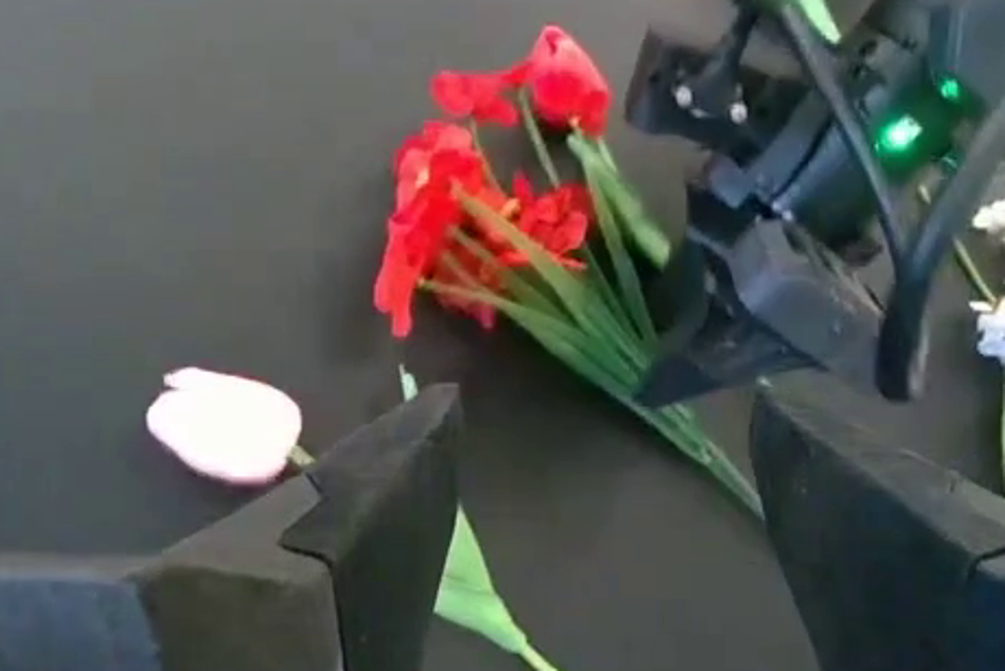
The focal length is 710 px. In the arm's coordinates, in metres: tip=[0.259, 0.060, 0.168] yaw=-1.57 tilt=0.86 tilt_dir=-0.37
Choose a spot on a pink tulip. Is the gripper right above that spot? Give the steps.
Pink tulip: pixel (223, 425)
Spot straight below the gripper: (392, 541)
Error right in the picture ~ -0.063 m
Error up in the picture ~ 0.030 m
Picture right, in the arm's axes = (cos(yaw), sin(yaw)) = (cos(-1.57), sin(-1.57)) = (0.001, -1.000)
Picture up, in the arm's axes = (-sin(yaw), cos(yaw)) = (1.000, 0.001)
Move = error right * picture right + error up * picture up = -0.063 * (0.001, -1.000) + 0.030 * (1.000, 0.001) = (0.030, 0.063) m
Goal = tip + move = (0.259, 0.060) + (0.030, 0.063) = (0.289, 0.123) m
Distance to move = sqrt(0.030**2 + 0.063**2) = 0.070 m
Lined up (within 0.02 m)? 0.070 >= 0.02, so no
